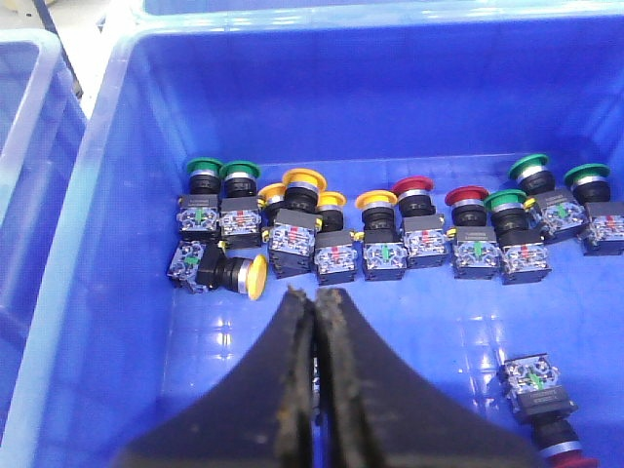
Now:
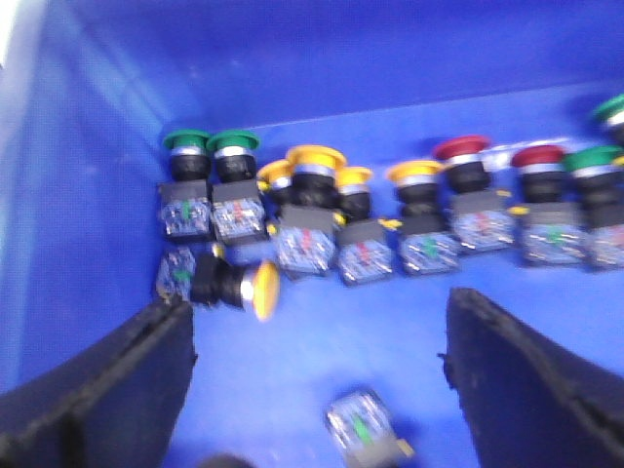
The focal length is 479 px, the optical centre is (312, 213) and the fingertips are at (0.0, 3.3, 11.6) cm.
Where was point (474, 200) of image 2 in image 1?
[420, 221]
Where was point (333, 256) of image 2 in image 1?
[313, 253]
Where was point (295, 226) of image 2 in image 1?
[286, 223]
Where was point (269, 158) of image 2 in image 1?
[267, 184]
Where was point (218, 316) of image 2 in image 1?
[217, 296]
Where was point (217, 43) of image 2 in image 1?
[242, 91]
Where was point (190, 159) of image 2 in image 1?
[206, 178]
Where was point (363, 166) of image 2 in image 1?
[338, 192]
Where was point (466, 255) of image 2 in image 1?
[413, 266]
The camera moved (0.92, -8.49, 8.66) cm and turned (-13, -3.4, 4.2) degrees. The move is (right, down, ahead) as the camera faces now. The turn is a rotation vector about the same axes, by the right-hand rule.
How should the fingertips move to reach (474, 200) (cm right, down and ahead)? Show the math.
Same point in image 1: (420, 221)
Lens distortion: small
Corrected for the turn = (420, 221) rotated by (13, 3.4, -4.2) degrees = (450, 101)
Disparity in y = 101 - 200 = -99 px
Pixels from centre = 101 - 213 = -112 px
Depth = (focal length · move down - pixels from centre · move ahead) / disparity = (479 · (-8.49) - (-112) · 8.66) / (-99) = (-4066.71 - (-969.92)) / (-99) = -3096.79 / (-99) = 31.3 cm
Right of the camera = (x - centre x) · depth / focal length = (474 - 312) · 31.3 / 479 = 10.6 cm
Down from the camera = (y - centre y) · depth / focal length = (200 - 213) · 31.3 / 479 = -0.8 cm
From the fingertips = (right, down, depth) - fingertips = (10.6, -0.8, 31.3) - (0.0, 3.3, 11.6) = (10.6, -4.1, 19.7) cm
Between the fingers? no
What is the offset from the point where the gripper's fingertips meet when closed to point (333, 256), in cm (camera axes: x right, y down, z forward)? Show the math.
Same point in image 1: (313, 253)
Lens distortion: small
Corrected for the turn = (313, 253) rotated by (13, 3.4, -4.2) degrees = (341, 143)
Disparity in y = 143 - 256 = -113 px
Pixels from centre = 143 - 213 = -70 px
Depth = (focal length · move down - pixels from centre · move ahead) / disparity = (479 · (-8.49) - (-70) · 8.66) / (-113) = (-4066.71 - (-606.2)) / (-113) = -3460.51 / (-113) = 30.6 cm
Right of the camera = (x - centre x) · depth / focal length = (333 - 312) · 30.6 / 479 = 1.3 cm
Down from the camera = (y - centre y) · depth / focal length = (256 - 213) · 30.6 / 479 = 2.7 cm
From the fingertips = (right, down, depth) - fingertips = (1.3, 2.7, 30.6) - (0.0, 3.3, 11.6) = (1.3, -0.6, 19.0) cm
Between the fingers? no
